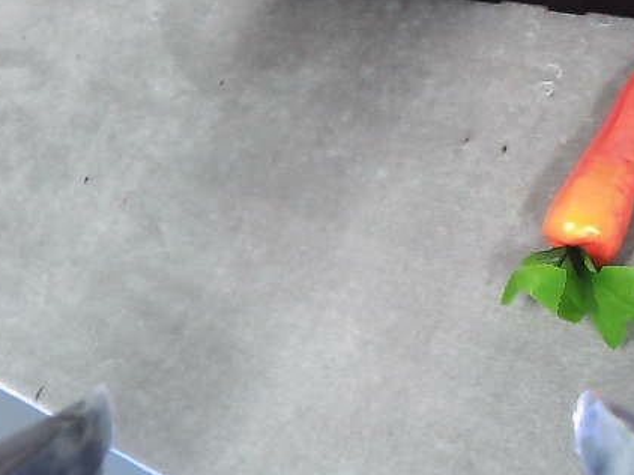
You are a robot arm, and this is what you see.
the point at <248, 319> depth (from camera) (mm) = 411
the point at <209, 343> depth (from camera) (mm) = 414
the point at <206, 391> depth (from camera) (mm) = 400
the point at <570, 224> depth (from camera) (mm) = 329
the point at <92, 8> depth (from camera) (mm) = 592
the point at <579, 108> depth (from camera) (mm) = 395
